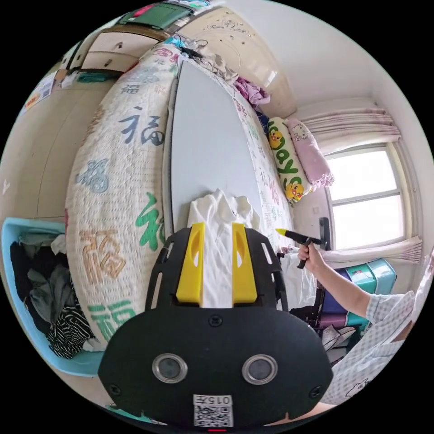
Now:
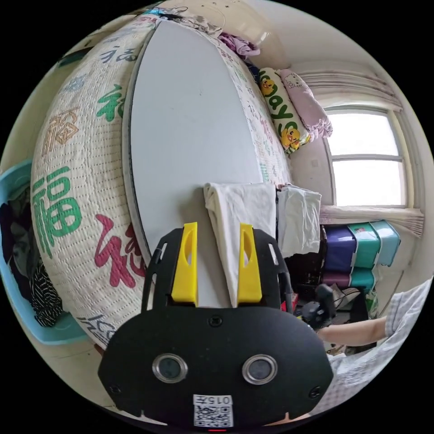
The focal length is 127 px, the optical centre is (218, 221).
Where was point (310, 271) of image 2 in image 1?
[308, 314]
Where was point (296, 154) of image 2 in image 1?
[299, 204]
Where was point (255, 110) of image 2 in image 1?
[265, 175]
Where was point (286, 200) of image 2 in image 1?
[288, 266]
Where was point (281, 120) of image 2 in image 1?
[287, 175]
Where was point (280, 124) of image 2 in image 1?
[285, 178]
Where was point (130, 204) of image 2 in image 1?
hidden
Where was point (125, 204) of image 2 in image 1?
hidden
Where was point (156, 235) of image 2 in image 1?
hidden
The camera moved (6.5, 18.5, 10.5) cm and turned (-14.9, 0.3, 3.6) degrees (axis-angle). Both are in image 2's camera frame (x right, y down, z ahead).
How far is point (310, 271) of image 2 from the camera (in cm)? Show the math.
Match in image 1: (308, 314)
Lens distortion: too large to triangulate
Estimated depth ≈ 127.0 cm
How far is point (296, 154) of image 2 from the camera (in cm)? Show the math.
Match in image 1: (299, 204)
Lens distortion: too large to triangulate
Estimated depth ≈ 158.1 cm
